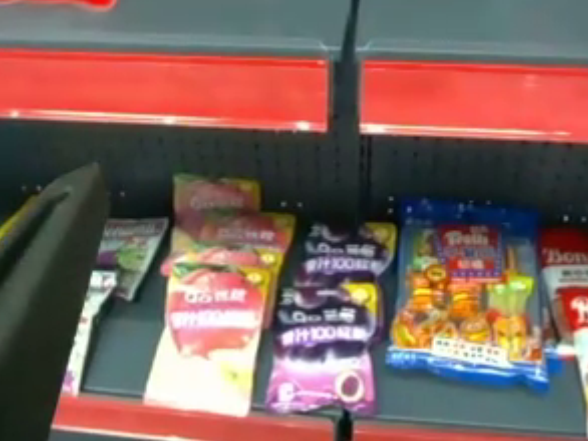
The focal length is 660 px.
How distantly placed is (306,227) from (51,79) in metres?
0.454

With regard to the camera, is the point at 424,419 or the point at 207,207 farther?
the point at 207,207

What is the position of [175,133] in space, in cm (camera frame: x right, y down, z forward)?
(-14.4, -10.6, 81.6)

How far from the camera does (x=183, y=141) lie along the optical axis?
0.822 metres

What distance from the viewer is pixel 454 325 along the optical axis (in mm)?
675

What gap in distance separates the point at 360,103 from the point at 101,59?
0.153 metres

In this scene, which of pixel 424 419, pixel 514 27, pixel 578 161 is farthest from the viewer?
pixel 578 161

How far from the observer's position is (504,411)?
638mm

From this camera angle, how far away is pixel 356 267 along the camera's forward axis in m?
0.752

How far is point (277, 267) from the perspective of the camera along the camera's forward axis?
75.1 cm

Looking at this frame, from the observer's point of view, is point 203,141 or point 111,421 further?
point 203,141

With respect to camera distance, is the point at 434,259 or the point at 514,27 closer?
the point at 514,27

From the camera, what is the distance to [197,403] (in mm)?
664

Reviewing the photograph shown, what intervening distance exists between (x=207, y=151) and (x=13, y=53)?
0.429 metres

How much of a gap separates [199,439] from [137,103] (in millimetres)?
410

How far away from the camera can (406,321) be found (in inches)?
26.88

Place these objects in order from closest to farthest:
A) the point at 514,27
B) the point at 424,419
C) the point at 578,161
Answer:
the point at 514,27 → the point at 424,419 → the point at 578,161

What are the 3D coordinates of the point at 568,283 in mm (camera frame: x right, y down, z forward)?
(301, 70, 708)

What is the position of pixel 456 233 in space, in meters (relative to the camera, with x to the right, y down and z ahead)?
(0.189, 0.016, 0.757)

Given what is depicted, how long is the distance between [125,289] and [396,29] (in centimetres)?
50.3

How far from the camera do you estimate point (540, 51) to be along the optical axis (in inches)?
13.67

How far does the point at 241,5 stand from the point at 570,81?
0.659 ft

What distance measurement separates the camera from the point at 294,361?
68.0 centimetres
